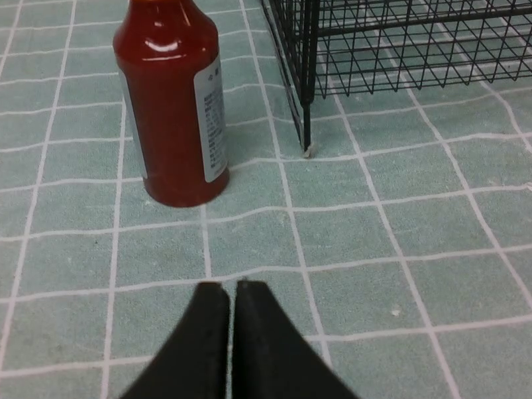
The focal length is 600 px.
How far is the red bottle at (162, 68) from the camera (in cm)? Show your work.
Physical size ≈ 4.6 cm
Opposite edges: (120, 71), (220, 64)
Size in pixels = √((220 − 120)² + (71 − 64)²) = 100 px
Distance from the camera = focal length × physical size ÷ size in pixels = 600 × 4.6 ÷ 100 = 27.6 cm
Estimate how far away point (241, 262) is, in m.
0.299
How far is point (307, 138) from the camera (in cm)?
34.8
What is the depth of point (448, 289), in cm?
28.1
